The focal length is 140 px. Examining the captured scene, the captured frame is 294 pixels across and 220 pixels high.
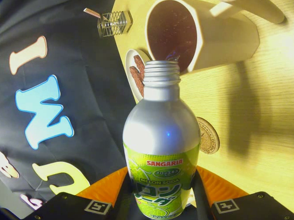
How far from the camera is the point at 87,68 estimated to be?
688 millimetres

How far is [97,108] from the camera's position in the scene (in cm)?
69.1

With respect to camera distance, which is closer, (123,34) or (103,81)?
(123,34)

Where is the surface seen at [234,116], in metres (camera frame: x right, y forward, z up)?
(0.143, 0.205, -0.013)

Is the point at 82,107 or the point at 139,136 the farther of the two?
the point at 82,107

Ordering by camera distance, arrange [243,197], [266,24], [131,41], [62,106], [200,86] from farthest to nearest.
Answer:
1. [62,106]
2. [131,41]
3. [200,86]
4. [266,24]
5. [243,197]

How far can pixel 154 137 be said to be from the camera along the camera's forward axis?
9.0 centimetres

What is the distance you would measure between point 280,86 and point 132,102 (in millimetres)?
658

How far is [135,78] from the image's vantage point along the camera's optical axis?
520 mm

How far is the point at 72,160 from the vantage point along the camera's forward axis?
63.9cm

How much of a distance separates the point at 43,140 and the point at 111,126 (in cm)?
40.1

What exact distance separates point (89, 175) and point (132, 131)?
29.02 inches

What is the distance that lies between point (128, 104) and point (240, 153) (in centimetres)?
59.2

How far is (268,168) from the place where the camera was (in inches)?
6.03

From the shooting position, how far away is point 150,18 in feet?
0.423

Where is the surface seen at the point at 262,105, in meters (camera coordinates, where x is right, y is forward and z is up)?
(0.156, 0.151, 0.009)

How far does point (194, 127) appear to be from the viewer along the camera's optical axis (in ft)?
0.320

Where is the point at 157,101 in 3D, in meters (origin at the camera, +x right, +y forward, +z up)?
(0.007, 0.098, 0.007)

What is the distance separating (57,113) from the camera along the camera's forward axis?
64.0 cm

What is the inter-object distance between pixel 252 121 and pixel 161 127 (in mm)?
170

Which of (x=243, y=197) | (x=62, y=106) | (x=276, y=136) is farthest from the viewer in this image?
(x=62, y=106)

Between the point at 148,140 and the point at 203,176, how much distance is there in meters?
0.070

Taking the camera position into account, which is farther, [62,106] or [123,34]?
[62,106]
